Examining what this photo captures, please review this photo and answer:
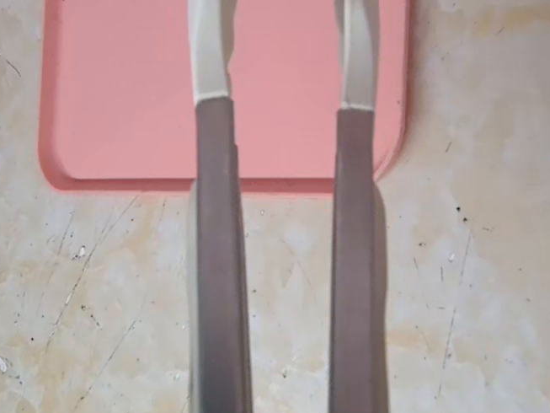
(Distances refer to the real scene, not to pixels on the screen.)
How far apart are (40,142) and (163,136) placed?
0.356 ft

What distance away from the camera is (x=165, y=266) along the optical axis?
0.346m

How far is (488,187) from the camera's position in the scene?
24.8 centimetres

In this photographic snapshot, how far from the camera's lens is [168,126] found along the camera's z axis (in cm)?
34.8

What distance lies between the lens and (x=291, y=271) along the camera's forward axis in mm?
299

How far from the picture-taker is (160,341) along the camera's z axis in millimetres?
346

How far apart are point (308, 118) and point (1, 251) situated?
0.279m

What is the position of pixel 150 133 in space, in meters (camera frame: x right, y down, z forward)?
(-0.077, -0.042, 0.355)

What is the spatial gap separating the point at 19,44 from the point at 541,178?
0.384m

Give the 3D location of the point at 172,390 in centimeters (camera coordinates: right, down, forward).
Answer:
(-6.1, 10.3, 33.8)

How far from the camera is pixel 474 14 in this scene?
255mm

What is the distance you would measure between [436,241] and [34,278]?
0.296 metres

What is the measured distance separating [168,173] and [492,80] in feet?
0.625

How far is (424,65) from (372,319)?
20.6 centimetres

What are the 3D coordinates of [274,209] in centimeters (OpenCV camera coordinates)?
(0.0, 0.2, 30.7)

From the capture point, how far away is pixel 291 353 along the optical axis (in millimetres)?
296

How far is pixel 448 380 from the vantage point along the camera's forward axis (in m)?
0.253

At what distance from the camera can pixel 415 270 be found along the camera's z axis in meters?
0.264
